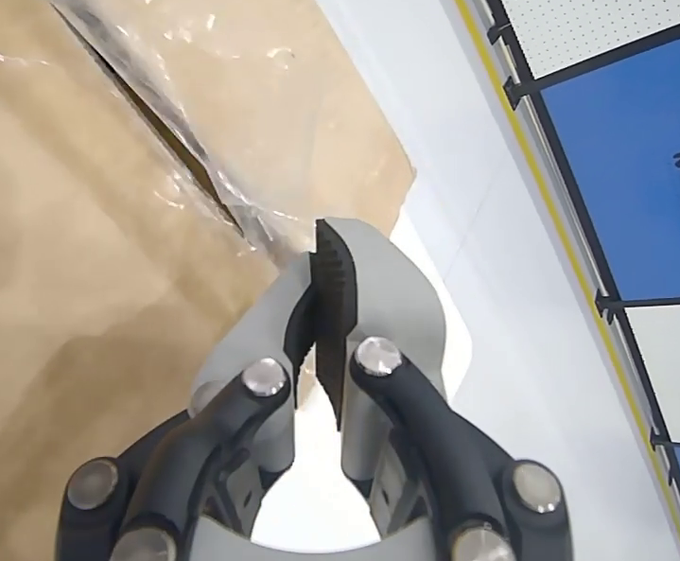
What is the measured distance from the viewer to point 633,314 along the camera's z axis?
2.92 meters

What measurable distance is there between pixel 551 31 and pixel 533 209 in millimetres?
853

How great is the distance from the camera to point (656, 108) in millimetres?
2024

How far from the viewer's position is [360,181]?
0.23 meters

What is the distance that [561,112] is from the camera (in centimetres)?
225.6

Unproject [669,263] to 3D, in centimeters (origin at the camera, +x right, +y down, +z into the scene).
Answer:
(184.7, -7.7, 255.9)

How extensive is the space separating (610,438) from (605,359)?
43.7cm

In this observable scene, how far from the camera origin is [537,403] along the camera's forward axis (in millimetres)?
2113

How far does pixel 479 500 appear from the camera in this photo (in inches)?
2.86

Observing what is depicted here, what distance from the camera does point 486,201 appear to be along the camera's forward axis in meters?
1.94

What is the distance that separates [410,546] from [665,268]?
10.256 feet

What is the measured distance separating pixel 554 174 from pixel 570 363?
1.01m

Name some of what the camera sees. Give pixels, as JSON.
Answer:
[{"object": "tape", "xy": [102, 14]}]

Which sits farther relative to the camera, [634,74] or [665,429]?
[665,429]

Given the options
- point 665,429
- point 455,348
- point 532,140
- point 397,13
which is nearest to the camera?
point 455,348

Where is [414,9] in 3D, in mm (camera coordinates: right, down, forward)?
(289, -1049, 1687)

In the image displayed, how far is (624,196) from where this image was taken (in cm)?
241.3

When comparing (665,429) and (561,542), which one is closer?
(561,542)
